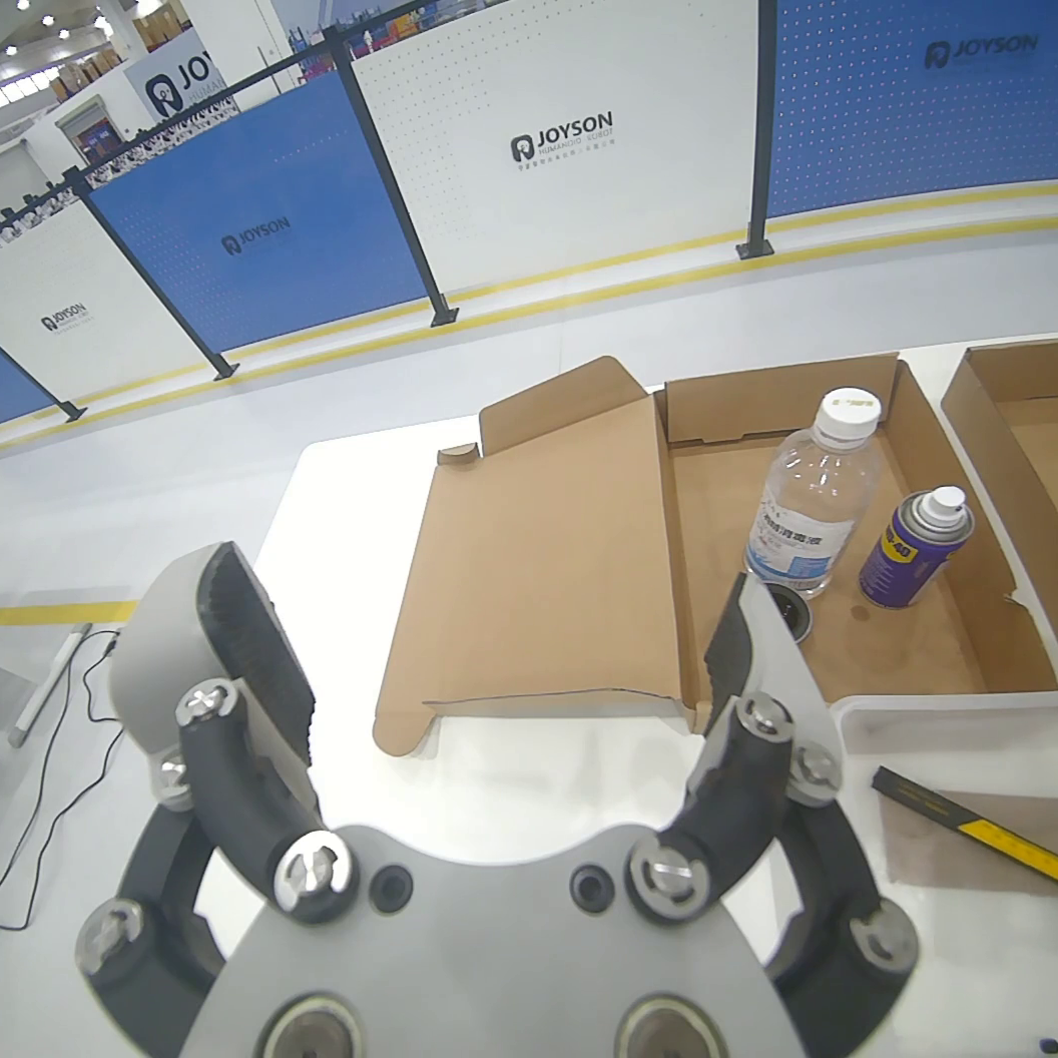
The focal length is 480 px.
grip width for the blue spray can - 0.04 m
